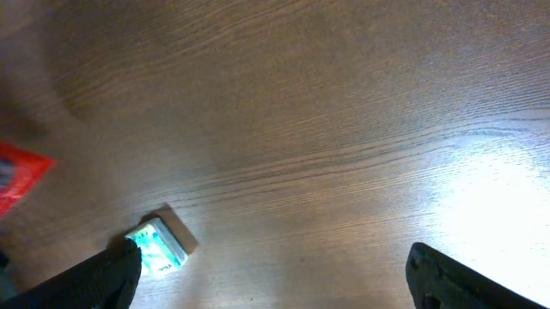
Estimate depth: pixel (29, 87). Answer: The distance from the camera to pixel (29, 87) comes out to 35.3cm.
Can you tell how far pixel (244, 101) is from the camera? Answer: The camera is separated from pixel (244, 101) by 30.8cm.
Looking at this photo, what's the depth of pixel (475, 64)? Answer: Looking through the camera, pixel (475, 64) is about 25.6cm away.
